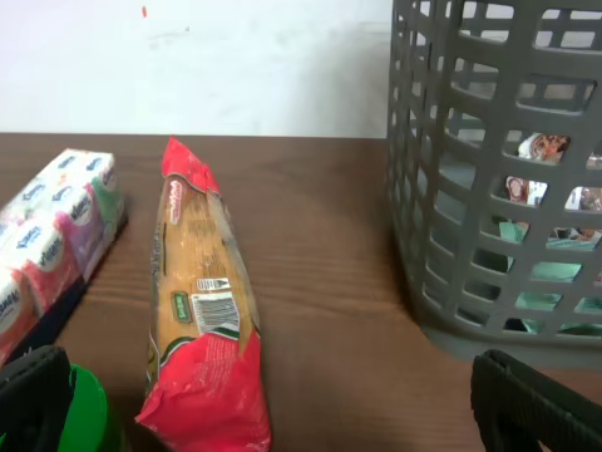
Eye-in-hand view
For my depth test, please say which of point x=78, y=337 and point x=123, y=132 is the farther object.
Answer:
Point x=123, y=132.
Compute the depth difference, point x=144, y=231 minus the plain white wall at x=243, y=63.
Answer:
-15.2 centimeters.
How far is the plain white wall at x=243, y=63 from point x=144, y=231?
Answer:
28.3 centimeters.
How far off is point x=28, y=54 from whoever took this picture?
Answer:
53.7 centimeters.
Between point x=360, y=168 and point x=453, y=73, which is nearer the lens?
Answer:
Point x=453, y=73.
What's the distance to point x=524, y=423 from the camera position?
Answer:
7.8 centimeters.
